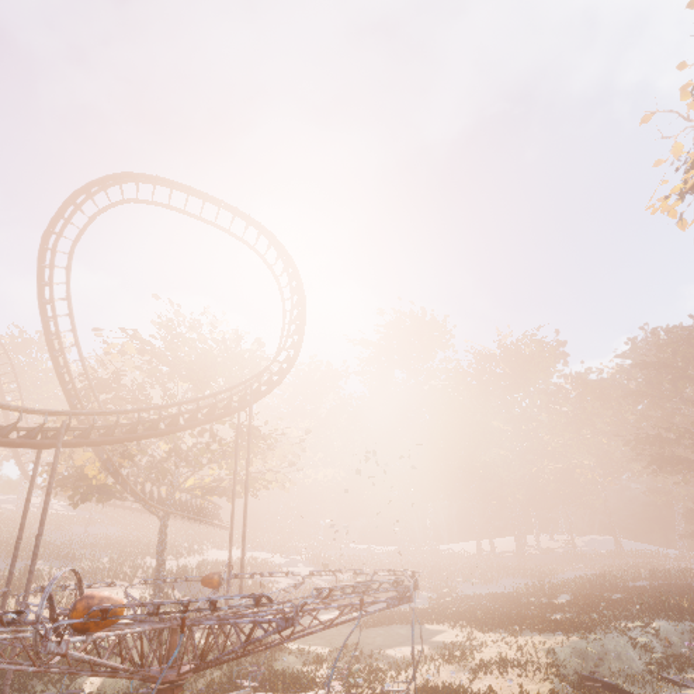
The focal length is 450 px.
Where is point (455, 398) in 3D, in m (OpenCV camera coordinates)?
(16.96, 8.22, 68.67)

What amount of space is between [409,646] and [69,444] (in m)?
17.2

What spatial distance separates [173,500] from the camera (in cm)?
3054

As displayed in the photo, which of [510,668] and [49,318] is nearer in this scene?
[510,668]

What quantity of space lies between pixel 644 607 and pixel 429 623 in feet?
39.3

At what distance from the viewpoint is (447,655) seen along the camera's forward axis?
17.4 m

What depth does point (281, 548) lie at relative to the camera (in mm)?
53430

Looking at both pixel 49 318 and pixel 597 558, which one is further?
pixel 597 558

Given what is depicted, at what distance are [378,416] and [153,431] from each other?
54.0 meters

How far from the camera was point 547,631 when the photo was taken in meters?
19.9

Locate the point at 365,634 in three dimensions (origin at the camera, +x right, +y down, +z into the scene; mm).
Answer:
(1008, 14908, 22560)

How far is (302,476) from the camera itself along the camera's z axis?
230ft

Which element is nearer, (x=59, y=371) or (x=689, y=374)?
(x=59, y=371)

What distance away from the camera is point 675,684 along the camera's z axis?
14699mm

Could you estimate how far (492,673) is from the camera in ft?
49.7

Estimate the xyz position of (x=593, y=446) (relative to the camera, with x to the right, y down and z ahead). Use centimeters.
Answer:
(3573, 1457, 6309)

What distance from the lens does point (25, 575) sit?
33774 mm

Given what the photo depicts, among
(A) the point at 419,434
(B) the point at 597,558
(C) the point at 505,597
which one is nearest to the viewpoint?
(C) the point at 505,597

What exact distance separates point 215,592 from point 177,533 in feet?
210

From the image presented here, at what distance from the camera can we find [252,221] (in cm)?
2675

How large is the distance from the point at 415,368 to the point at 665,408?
3619cm

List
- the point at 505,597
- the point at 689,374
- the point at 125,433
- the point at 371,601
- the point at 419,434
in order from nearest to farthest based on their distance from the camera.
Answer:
1. the point at 371,601
2. the point at 125,433
3. the point at 505,597
4. the point at 689,374
5. the point at 419,434

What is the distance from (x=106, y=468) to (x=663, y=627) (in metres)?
30.1
